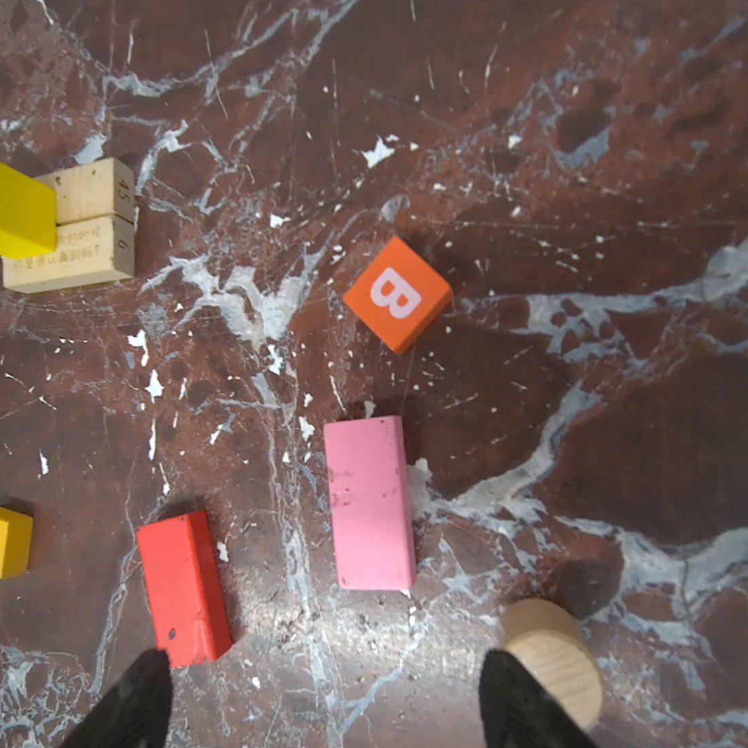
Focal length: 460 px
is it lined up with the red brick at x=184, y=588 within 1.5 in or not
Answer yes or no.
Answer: no
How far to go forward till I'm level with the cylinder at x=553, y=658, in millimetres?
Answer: Something like 30 mm.
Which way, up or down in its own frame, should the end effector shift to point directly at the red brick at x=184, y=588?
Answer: Move the gripper down.
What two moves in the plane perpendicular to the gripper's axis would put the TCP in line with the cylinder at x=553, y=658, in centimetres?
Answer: Shift 7.2 cm right and 3.8 cm down.
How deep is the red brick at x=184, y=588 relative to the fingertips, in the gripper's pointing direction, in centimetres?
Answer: The red brick at x=184, y=588: 8.8 cm.
